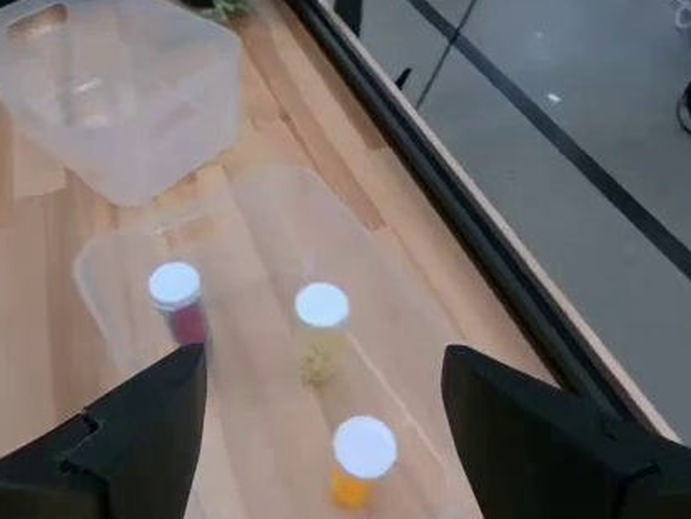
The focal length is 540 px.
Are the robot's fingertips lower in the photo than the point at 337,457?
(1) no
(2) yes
1
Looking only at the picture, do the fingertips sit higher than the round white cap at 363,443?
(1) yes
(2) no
1
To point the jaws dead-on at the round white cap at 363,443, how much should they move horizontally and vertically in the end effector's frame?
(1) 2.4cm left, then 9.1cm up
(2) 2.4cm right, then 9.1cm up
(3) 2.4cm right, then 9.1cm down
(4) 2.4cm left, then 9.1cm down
3
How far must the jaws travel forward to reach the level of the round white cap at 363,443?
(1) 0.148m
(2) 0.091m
2
